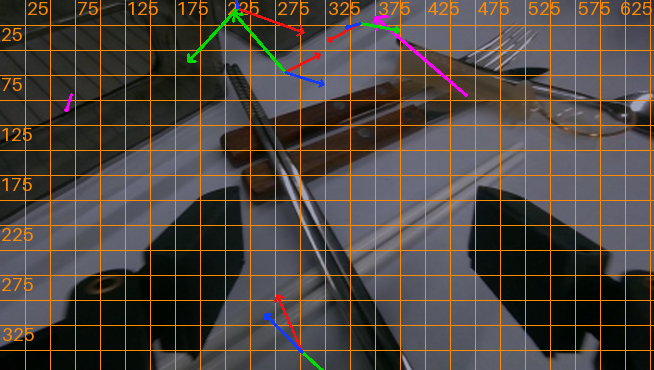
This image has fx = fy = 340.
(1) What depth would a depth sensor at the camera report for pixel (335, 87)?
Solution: The camera is 0.195 m from pixel (335, 87).
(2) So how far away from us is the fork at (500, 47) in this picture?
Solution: Estimated at 0.234 m.
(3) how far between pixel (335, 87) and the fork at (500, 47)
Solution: Around 0.130 m.
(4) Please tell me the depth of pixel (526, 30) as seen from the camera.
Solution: Close to 0.250 m.
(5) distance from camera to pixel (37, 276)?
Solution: Roughly 0.122 m.
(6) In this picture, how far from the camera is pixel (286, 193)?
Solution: The camera is 0.143 m from pixel (286, 193).
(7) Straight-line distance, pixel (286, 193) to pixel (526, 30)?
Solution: Just about 0.233 m.
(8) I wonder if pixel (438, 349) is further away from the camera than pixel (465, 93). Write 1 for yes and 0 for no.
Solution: 0
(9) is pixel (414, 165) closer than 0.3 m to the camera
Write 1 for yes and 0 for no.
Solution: 1
